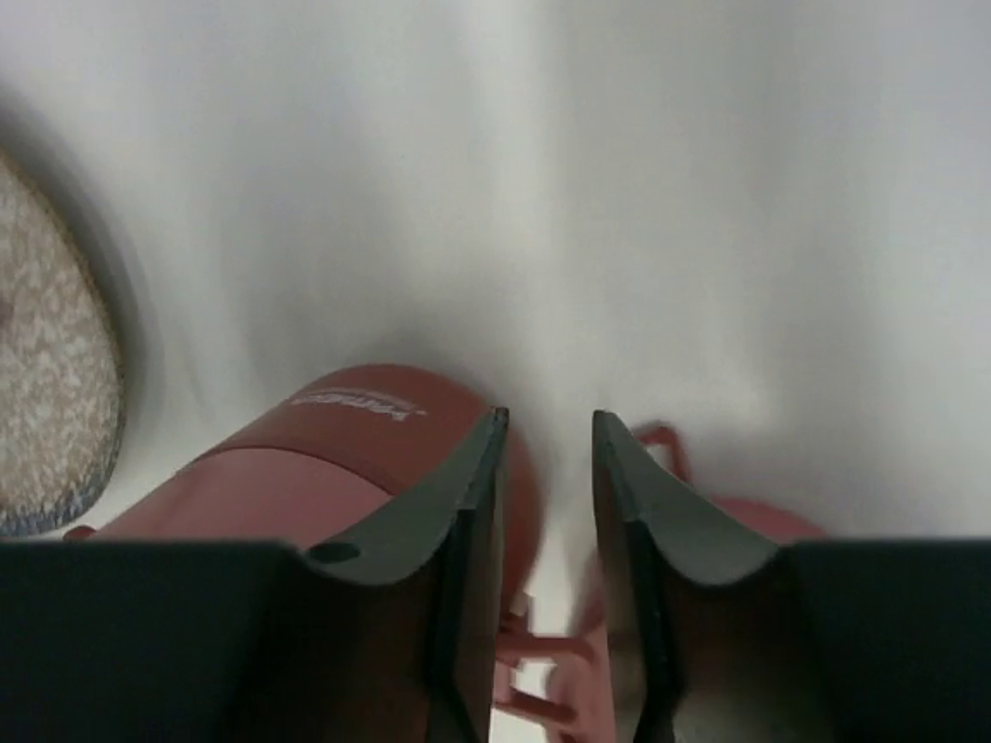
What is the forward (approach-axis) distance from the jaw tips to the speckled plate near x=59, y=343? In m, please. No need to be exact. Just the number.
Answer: 0.15
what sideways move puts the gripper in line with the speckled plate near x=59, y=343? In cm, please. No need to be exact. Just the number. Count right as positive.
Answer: -26
